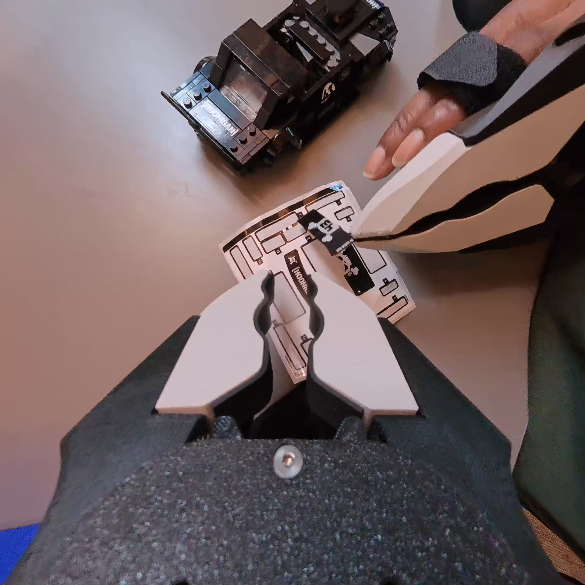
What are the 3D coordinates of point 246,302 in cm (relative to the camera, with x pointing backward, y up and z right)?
(-10.1, -0.4, -1.9)

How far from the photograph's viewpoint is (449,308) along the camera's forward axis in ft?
0.58

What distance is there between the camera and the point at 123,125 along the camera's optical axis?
0.579 feet

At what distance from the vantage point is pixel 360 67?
0.17 metres

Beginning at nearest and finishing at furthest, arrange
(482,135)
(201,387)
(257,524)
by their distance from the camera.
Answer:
1. (257,524)
2. (201,387)
3. (482,135)

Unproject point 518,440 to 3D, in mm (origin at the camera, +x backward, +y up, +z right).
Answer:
(-169, -102, 156)

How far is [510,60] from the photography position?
9.0 cm

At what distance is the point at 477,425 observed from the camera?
60mm

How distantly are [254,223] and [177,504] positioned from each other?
0.514 feet

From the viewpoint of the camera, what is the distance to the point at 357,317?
0.09m

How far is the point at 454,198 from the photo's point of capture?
0.11m

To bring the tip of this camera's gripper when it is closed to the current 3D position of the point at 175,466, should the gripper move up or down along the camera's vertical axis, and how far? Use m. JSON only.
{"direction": "down", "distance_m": 0.043}

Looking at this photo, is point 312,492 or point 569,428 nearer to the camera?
point 312,492

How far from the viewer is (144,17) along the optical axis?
0.612ft

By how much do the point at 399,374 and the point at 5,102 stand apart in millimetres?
300

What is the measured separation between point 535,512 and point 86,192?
39.9 cm

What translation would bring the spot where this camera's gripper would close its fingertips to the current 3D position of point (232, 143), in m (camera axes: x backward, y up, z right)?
(-0.007, 0.082, -0.035)

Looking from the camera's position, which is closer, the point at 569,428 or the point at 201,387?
the point at 201,387

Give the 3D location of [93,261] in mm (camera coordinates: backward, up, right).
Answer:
(-165, 21, -134)

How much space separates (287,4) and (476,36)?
0.18 meters

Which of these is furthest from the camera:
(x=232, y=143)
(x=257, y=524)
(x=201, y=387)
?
(x=232, y=143)

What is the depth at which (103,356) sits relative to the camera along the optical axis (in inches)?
6.26

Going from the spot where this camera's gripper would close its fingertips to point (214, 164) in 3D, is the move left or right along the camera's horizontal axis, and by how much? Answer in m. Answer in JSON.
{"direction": "left", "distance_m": 0.055}

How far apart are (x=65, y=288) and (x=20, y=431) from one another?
91mm

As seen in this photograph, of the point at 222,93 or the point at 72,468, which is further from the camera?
the point at 222,93

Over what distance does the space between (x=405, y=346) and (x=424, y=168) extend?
7.4 cm

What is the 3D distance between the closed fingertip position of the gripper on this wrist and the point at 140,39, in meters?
0.22
